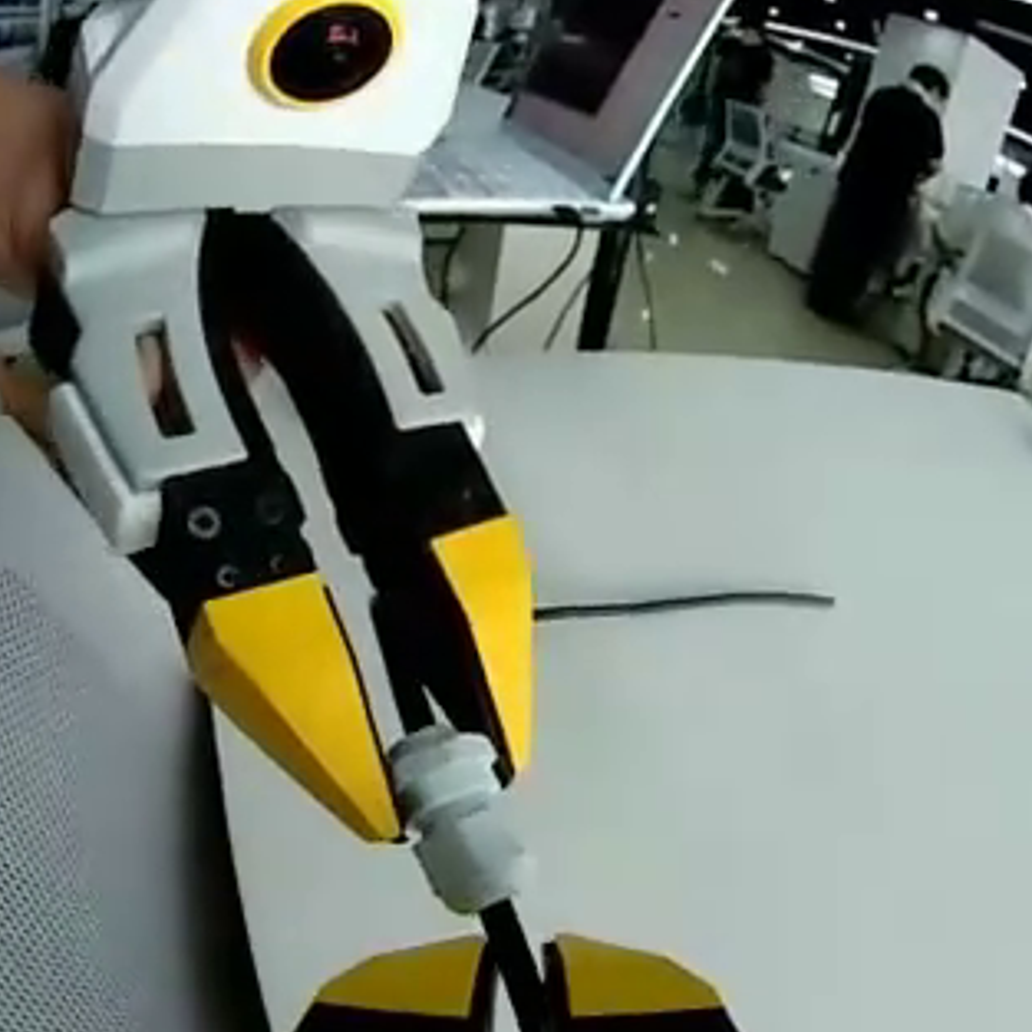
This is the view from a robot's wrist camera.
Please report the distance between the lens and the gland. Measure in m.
~0.106 metres
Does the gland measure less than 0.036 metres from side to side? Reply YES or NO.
YES
